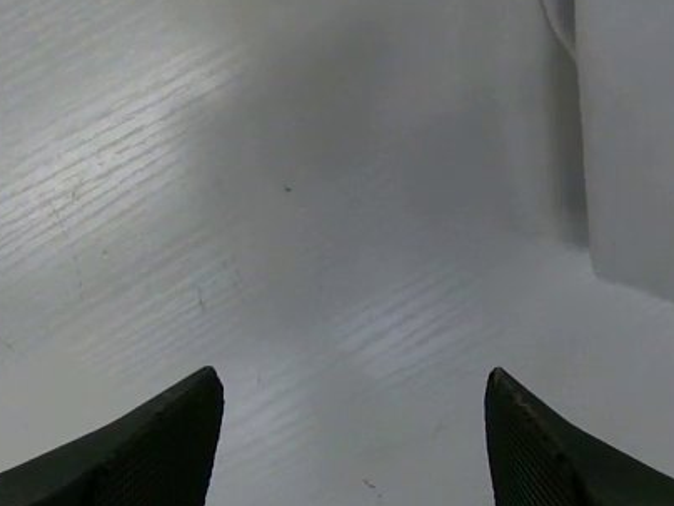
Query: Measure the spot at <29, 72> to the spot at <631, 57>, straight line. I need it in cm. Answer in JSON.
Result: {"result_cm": 17.8}
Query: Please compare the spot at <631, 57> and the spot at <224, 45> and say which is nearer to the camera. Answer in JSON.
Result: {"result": "spot at <631, 57>"}
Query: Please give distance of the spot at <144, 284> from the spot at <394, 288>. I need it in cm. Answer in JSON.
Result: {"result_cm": 8.8}
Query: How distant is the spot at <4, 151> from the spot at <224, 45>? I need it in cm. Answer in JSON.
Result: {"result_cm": 7.7}
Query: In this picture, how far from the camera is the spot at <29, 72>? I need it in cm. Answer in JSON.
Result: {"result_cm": 20.9}
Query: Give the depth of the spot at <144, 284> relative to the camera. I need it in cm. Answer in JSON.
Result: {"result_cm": 22.9}
